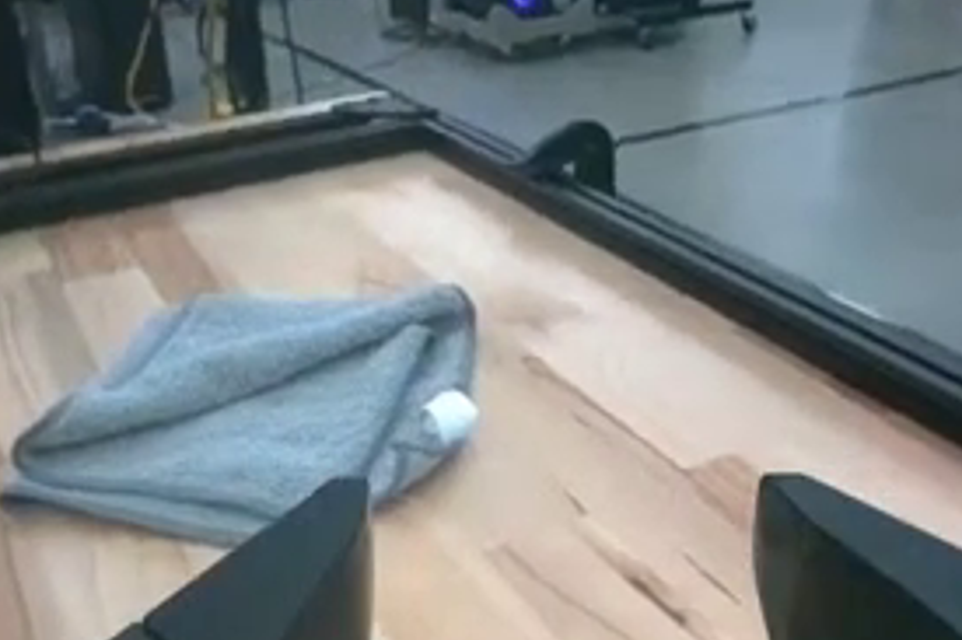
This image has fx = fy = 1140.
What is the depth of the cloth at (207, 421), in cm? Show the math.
Physical size ≈ 15.1 cm
Edge pixels: (26, 430), (421, 411)
Size in pixels = √((421 − 26)² + (430 − 411)²) = 395 px
Distance from the camera = focal length × physical size / size in pixels = 1140 × 15.1 / 395 = 43.6 cm
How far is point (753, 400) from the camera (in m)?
0.466
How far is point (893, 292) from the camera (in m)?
2.578
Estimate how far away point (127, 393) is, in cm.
44.5
